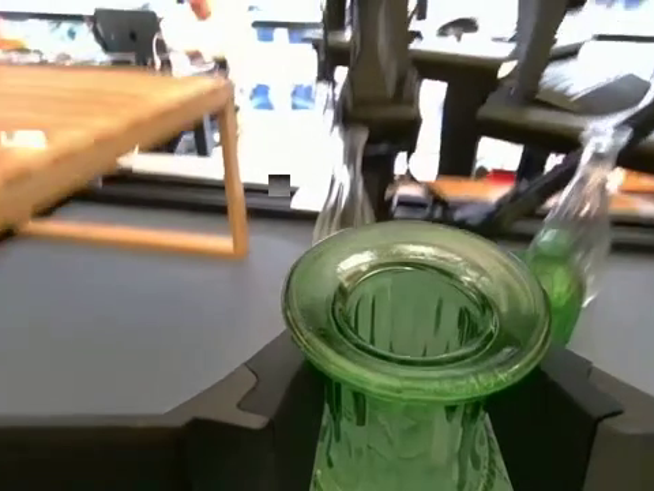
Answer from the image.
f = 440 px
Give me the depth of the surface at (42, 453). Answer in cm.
3.8cm.

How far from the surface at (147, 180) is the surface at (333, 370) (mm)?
569mm.

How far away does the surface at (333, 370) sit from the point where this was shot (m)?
0.071m.

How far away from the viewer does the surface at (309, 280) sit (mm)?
91mm.

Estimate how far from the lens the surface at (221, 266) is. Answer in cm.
42.8cm.

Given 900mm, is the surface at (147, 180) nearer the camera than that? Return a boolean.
True

